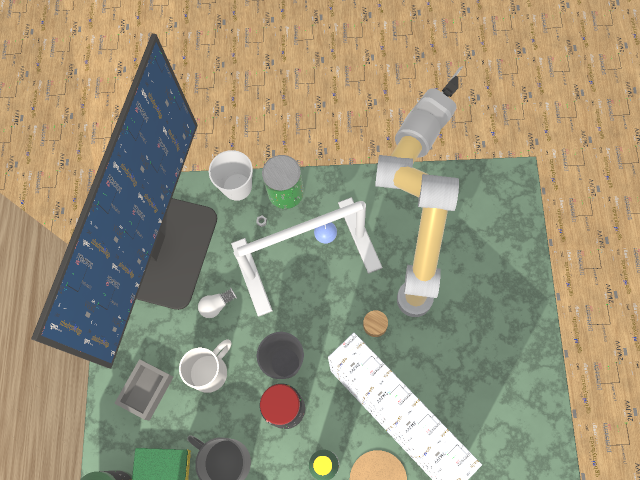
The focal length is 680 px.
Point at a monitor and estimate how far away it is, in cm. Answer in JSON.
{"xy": [131, 224], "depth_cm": 116.8}
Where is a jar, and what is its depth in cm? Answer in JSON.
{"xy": [282, 406], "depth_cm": 115.5}
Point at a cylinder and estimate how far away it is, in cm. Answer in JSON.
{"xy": [375, 323], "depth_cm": 128.9}
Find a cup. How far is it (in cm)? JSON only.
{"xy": [280, 355], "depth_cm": 130.0}
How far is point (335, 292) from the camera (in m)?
1.34
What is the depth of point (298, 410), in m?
1.16
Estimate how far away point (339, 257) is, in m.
1.36
